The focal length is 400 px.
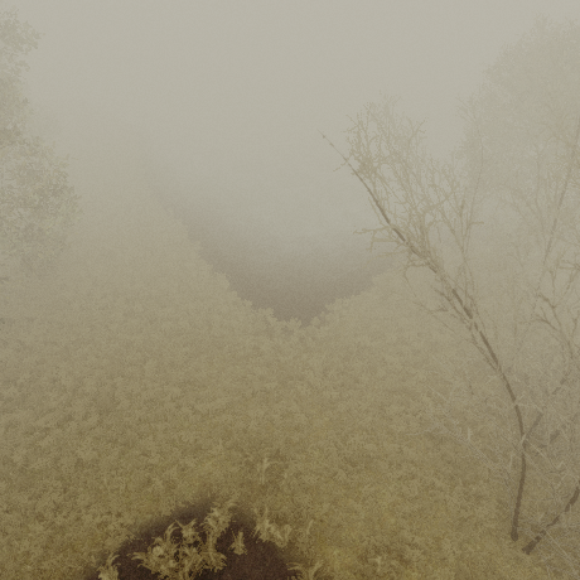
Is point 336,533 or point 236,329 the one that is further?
point 236,329

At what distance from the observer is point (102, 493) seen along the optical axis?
12890 millimetres

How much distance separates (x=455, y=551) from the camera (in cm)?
1152

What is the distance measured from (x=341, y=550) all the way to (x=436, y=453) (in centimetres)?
471

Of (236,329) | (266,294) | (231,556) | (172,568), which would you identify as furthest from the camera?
(266,294)

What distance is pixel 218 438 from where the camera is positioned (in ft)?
47.7

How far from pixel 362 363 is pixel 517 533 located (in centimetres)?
763

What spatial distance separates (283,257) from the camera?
2507 centimetres

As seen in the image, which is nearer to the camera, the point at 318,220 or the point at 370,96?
the point at 318,220

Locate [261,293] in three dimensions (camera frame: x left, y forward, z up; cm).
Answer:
(160, 2205, -17)

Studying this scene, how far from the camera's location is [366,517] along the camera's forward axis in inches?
496

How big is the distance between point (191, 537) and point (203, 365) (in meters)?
7.15

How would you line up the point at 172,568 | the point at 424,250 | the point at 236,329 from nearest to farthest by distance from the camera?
the point at 424,250 < the point at 172,568 < the point at 236,329

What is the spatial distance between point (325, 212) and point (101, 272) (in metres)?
16.2

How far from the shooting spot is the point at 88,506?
12.6m

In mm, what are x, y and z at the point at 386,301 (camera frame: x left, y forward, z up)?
(-4982, 21398, -633)

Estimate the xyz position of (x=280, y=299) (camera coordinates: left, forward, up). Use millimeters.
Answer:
(556, 21627, -507)

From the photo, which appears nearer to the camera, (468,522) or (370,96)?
(468,522)

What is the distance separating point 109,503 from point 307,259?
1677 cm
